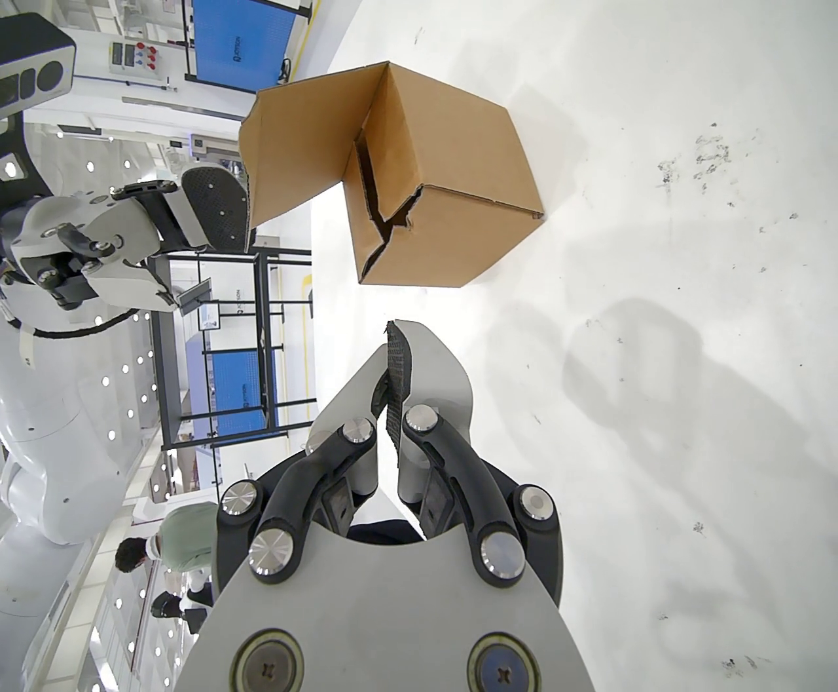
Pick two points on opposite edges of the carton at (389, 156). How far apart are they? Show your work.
Physical size: about 11.5 cm
Opposite edges: (377, 64), (406, 286)
Size in the image = sqrt((406 - 377)^2 + (286 - 64)^2) = 224 px
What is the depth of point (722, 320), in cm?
10.4
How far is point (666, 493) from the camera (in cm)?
12.2
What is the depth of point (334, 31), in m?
2.198
